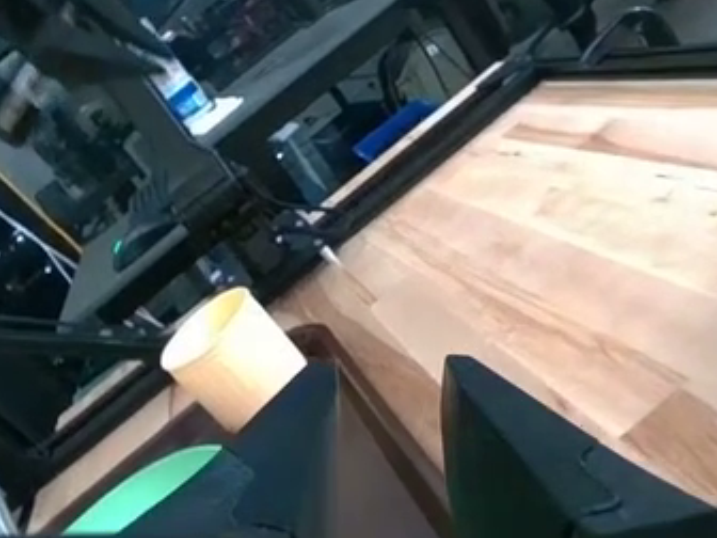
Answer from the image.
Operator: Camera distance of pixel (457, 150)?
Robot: About 31 inches.
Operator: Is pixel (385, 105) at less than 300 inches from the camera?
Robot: Yes.
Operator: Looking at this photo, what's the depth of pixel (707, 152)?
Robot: About 19 inches.
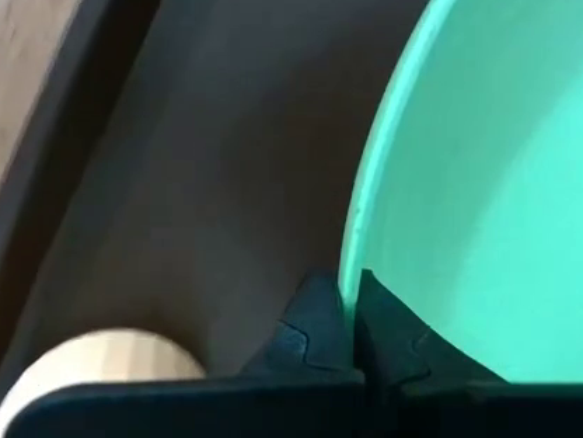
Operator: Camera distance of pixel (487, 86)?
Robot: About 5 inches.
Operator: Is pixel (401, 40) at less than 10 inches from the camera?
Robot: Yes.
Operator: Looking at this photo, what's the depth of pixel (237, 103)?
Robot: About 8 inches.
